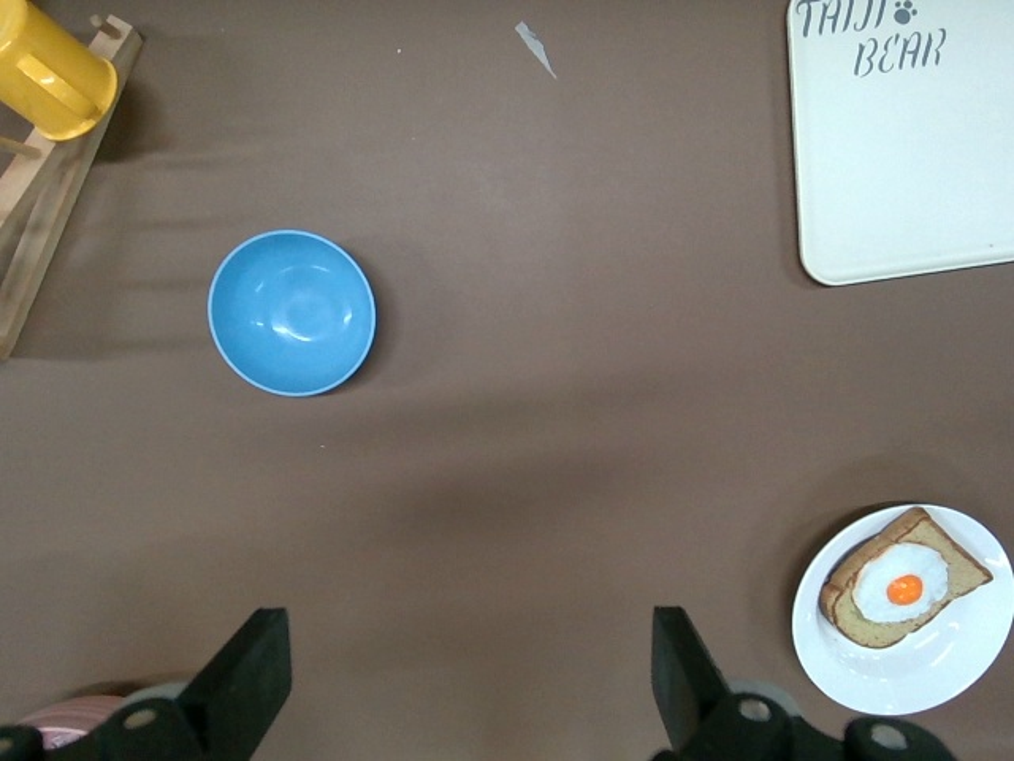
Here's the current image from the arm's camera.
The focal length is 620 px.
Tell me the width of the plate at pixel 290,300 in the real world. -> 134mm
What gripper opening do I need for the fried egg? -> 89mm
How wide does the egg toast measure? -> 135mm
Please tell me the depth of the fried egg as seen from the camera. -> 574mm
